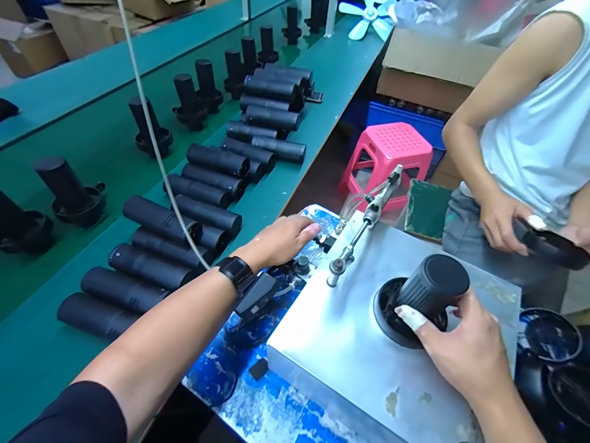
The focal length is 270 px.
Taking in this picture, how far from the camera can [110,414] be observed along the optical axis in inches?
10.49

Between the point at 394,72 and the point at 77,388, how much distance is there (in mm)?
1814

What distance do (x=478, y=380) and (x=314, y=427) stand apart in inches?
11.12

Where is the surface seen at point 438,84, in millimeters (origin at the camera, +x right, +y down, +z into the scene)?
(793, -759, 1518)

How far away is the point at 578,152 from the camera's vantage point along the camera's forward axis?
24.19 inches

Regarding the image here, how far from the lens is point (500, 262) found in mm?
665

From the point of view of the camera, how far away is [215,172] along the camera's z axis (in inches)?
27.74

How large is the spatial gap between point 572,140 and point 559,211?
184 millimetres

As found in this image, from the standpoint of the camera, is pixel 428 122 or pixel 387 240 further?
pixel 428 122

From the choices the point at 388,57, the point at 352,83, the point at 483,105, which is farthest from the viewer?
the point at 388,57

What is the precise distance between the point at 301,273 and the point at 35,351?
49.8 centimetres

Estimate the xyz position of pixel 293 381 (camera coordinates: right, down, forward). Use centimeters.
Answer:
(-0.2, 28.4, 48.7)

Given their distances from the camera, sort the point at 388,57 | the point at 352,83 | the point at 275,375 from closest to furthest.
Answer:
1. the point at 275,375
2. the point at 352,83
3. the point at 388,57

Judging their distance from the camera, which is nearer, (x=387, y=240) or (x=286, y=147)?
(x=387, y=240)

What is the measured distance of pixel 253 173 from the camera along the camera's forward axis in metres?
0.767

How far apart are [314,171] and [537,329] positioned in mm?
1673

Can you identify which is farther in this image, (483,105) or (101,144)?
(101,144)

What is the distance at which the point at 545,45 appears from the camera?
54.0 cm

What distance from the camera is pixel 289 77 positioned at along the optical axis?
0.893 m

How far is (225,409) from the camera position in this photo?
455 millimetres

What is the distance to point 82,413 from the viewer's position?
253 mm

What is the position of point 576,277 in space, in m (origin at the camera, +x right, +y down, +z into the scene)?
(1.315, 0.262, 1.281)

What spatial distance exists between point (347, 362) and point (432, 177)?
173.8cm
